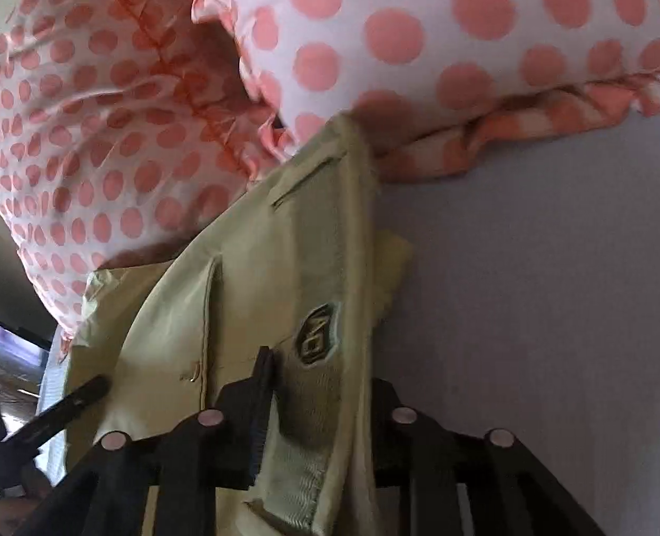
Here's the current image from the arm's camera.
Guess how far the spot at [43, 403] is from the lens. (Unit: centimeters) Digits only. 38
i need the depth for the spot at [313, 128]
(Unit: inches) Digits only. 7
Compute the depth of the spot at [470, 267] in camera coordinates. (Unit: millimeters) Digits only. 130
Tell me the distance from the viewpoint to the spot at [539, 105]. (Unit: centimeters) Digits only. 13
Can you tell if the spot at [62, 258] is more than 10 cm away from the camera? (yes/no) yes
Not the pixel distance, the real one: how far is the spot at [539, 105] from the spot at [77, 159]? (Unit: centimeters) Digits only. 38
